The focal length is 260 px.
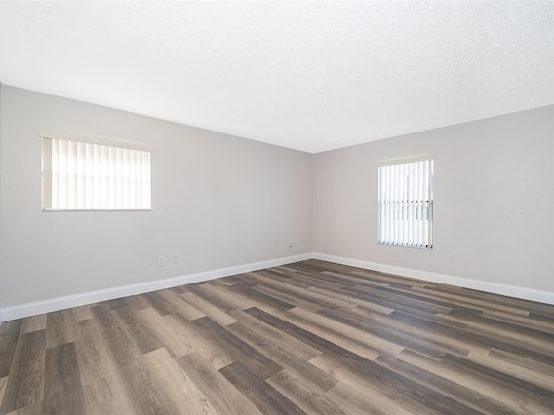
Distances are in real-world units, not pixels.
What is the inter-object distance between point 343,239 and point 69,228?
14.9 feet

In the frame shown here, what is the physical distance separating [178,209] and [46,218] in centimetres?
151

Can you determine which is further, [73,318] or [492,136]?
[492,136]

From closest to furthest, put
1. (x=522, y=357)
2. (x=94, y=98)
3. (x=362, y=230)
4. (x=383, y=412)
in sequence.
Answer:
(x=383, y=412), (x=522, y=357), (x=94, y=98), (x=362, y=230)

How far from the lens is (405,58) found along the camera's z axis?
7.09 feet

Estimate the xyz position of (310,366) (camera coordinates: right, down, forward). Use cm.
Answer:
(26, 121, 193)

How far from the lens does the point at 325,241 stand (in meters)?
5.84

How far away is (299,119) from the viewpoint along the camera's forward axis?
3761 millimetres

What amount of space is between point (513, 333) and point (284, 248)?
384cm

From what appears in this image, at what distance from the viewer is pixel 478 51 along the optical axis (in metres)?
2.00

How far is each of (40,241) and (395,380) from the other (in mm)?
3846

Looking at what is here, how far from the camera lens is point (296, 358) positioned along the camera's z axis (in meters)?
2.05

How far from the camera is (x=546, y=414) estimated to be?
4.64ft

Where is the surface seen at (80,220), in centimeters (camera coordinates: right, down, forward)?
(-242, 16, 329)

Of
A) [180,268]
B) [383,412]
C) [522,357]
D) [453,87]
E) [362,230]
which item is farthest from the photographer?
[362,230]

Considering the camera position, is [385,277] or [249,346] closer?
[249,346]

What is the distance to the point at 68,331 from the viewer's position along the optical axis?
2608 millimetres

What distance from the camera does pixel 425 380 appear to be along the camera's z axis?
1.74 meters

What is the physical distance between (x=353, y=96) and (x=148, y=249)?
3.44m

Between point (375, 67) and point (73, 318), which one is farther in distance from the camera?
point (73, 318)

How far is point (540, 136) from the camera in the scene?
314 cm

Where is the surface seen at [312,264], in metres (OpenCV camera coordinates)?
(0.78, 1.22, 5.46)

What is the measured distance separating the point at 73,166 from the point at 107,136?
54 cm
